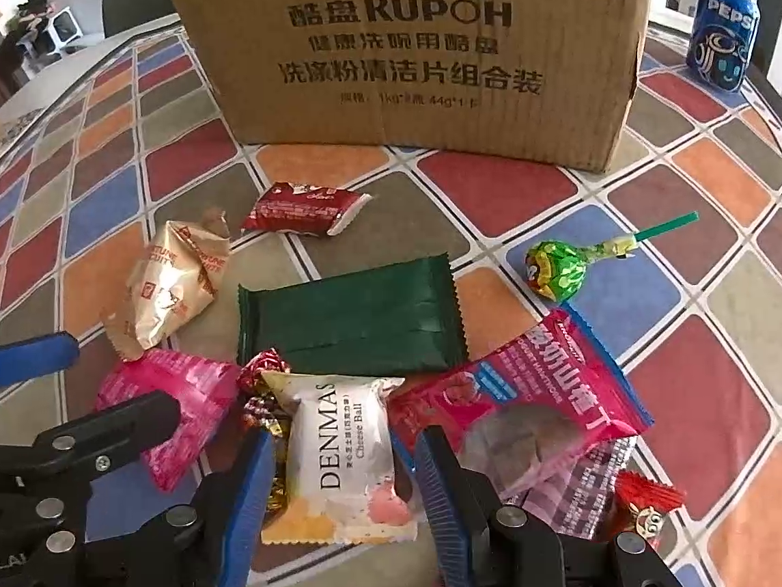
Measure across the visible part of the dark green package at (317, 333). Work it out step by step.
True size ≈ 8.8 cm
Opposite edges: (239, 346), (459, 310)
Size in pixels = √((459 − 239)² + (346 − 310)²) = 223 px
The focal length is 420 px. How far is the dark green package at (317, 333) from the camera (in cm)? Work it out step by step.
Distance = focal length × true size / size in pixels = 420 × 8.8 / 223 = 16.6 cm
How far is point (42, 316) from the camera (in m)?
0.222
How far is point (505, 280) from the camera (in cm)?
17.0
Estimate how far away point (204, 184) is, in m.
0.246
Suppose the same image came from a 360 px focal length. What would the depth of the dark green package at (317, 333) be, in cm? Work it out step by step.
Distance = focal length × true size / size in pixels = 360 × 8.8 / 223 = 14.2 cm
